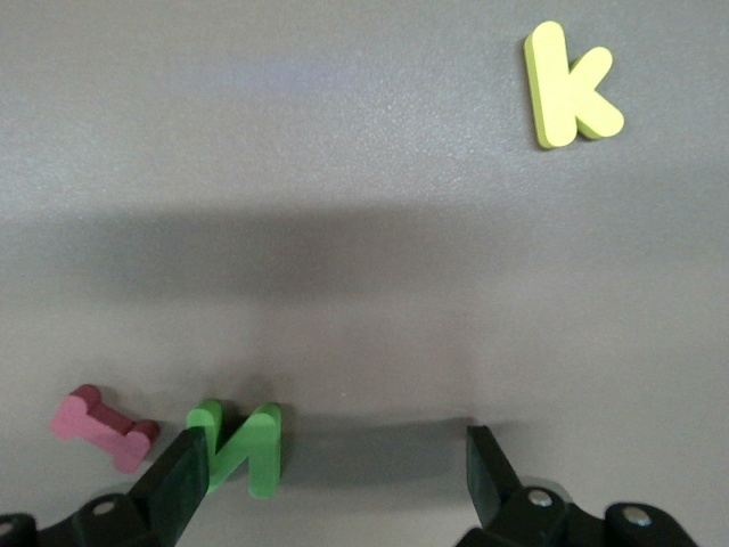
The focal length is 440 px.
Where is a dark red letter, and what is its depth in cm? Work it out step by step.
Position in the image: (104, 427)
Edges: (60, 402), (147, 453)
Size in pixels = sqrt((147 - 60)^2 + (453 - 402)^2) = 101 px
Real size ≈ 3.2 cm
Depth = focal length * real size / size in pixels = 440 * 3.2 / 101 = 13.9 cm
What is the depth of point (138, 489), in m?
0.11
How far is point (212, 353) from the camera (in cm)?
14.6
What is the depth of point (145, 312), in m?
0.14
